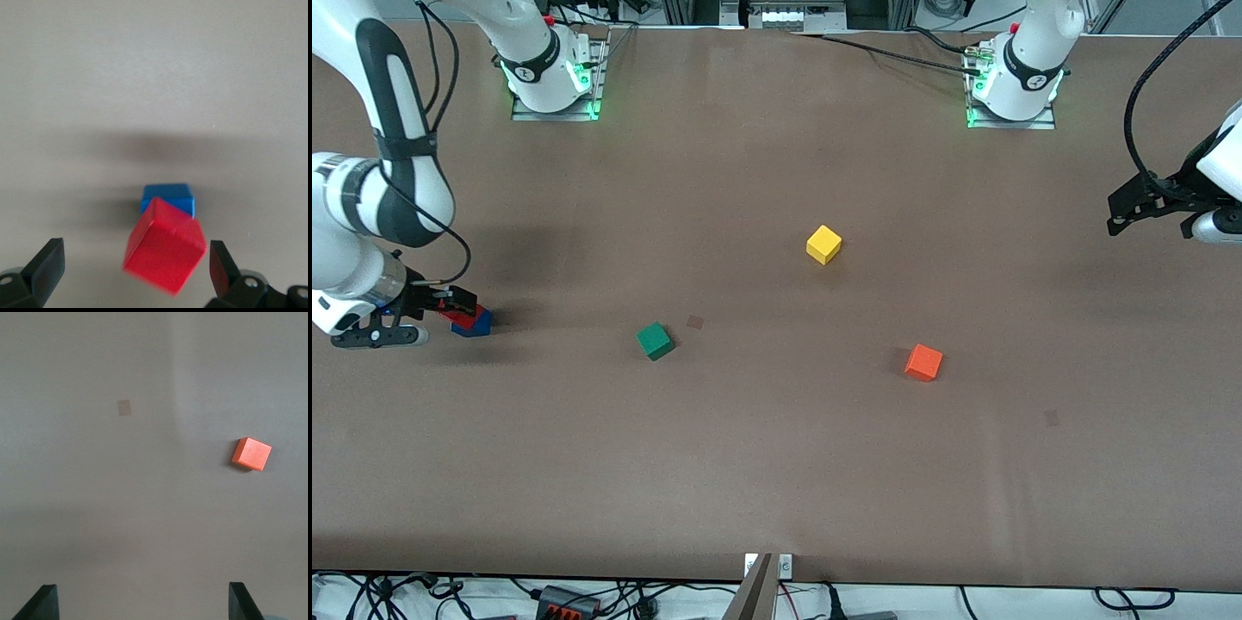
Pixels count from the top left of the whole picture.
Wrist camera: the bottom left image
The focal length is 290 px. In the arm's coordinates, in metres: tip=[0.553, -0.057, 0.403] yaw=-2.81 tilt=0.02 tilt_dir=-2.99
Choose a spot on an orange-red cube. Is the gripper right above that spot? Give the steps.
Orange-red cube: pixel (251, 454)
Spot straight below the gripper: (154, 492)
Offset right in the picture ≈ 0.178 m
Offset up in the picture ≈ 0.072 m
Picture right, in the arm's axes = (cos(yaw), sin(yaw)) = (cos(-2.81), sin(-2.81)) = (-0.946, -0.326)
Picture up, in the arm's axes = (-sin(yaw), cos(yaw)) = (0.326, -0.946)
Move = offset right × picture right + offset up × picture up = 0.178 × (-0.946, -0.326) + 0.072 × (0.326, -0.946) = (-0.145, -0.126) m
Target = tip + move = (0.553, -0.057) + (-0.145, -0.126) = (0.408, -0.183) m
Distance to move = √((-0.145)² + (-0.126)²) = 0.192 m
Lined up (within 0.02 m)? 0.192 ≥ 0.02, so no
